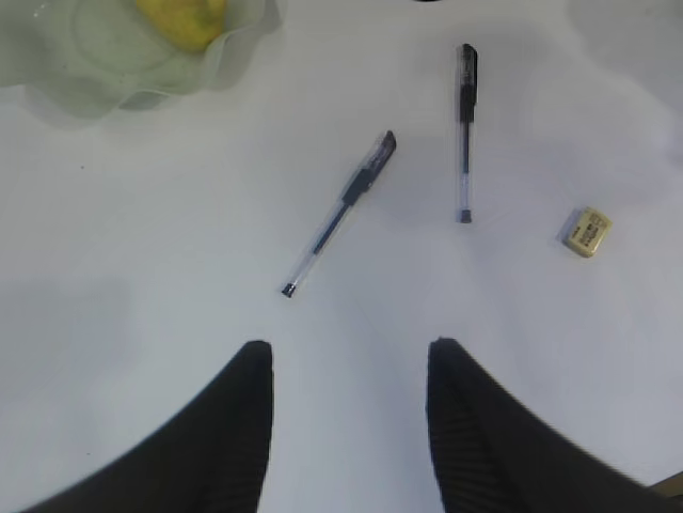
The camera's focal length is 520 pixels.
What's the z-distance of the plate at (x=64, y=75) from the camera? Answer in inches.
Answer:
16.0 inches
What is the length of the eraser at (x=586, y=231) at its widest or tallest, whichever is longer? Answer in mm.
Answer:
37 millimeters
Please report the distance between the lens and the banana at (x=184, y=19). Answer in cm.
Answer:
37.6 centimeters
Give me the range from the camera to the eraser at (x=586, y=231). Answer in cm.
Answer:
39.6 centimeters
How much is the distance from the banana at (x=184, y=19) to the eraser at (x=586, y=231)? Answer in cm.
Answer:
33.2 centimeters
